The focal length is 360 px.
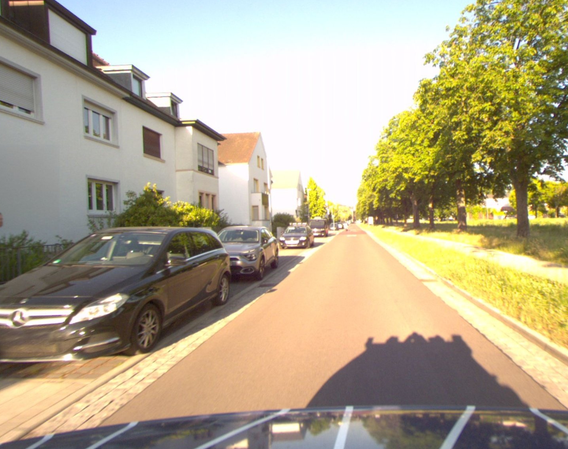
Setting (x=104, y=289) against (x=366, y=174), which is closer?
(x=104, y=289)

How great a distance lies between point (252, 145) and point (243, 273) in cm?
3064

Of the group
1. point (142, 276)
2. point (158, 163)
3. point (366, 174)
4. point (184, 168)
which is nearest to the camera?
point (142, 276)

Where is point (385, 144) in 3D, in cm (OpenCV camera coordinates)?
(1257, -974, 4235)

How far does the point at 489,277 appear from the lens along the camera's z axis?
294 inches

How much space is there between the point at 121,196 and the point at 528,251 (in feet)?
55.2

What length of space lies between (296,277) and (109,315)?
7261 millimetres

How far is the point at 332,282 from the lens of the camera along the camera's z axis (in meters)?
9.93

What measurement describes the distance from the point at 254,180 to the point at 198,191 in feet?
52.0

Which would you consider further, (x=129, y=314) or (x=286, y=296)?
(x=286, y=296)

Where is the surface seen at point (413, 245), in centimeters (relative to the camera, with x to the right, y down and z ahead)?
(624, 100, 1635)

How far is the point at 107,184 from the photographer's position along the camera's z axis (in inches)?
658

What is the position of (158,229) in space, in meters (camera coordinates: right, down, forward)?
(-4.67, 0.19, 15.05)

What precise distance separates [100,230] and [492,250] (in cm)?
1482

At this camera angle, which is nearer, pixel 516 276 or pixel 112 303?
pixel 112 303

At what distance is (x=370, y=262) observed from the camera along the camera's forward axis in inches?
526

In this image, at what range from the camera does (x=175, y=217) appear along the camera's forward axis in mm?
15384

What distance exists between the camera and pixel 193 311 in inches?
255

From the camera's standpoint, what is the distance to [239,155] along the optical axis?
3764cm

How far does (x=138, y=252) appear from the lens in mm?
5821

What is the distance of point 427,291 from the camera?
25.7ft

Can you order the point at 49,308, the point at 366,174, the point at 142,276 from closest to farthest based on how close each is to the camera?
the point at 49,308 < the point at 142,276 < the point at 366,174

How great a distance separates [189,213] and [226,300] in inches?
432
